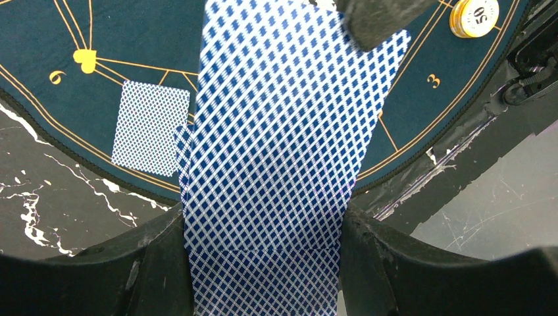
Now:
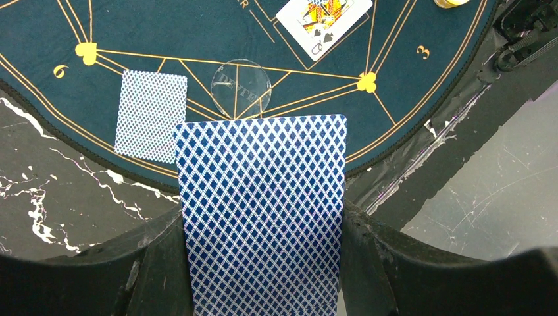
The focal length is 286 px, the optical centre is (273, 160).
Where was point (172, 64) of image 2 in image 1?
[174, 78]
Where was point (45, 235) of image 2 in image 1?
[38, 238]
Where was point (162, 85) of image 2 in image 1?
[163, 99]
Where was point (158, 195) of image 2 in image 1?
[154, 205]
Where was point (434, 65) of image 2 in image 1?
[443, 94]
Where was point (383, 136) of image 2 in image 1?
[384, 161]
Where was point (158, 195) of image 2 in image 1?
[154, 206]
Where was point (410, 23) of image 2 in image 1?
[424, 50]
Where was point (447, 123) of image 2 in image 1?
[449, 151]
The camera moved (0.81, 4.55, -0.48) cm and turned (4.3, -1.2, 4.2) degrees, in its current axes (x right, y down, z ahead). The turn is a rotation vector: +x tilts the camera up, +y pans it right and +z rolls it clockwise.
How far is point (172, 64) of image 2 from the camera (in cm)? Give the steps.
Same point in image 1: (174, 78)
Lens distortion: small
Corrected for the turn = (174, 78) rotated by (-4.3, 1.2, -4.2) degrees = (177, 108)
Shift in y = 108 - 64 = 44 px
Pixels from centre = 108 - 160 = -52 px
Depth = (focal length · move down - pixels from centre · move ahead) / shift = (286 · 4.55 - (-52) · (-0.48)) / 44 = (1301.3 - 24.96) / 44 = 1276.34 / 44 = 29.0 cm
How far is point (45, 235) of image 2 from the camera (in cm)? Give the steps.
Same point in image 1: (38, 238)
Lens distortion: small
Corrected for the turn = (38, 238) rotated by (-4.3, 1.2, -4.2) degrees = (49, 277)
Shift in y = 277 - 235 = 42 px
Pixels from centre = 277 - 160 = 117 px
Depth = (focal length · move down - pixels from centre · move ahead) / shift = (286 · 4.55 - 117 · (-0.48)) / 42 = (1301.3 - (-56.16)) / 42 = 1357.46 / 42 = 32.3 cm
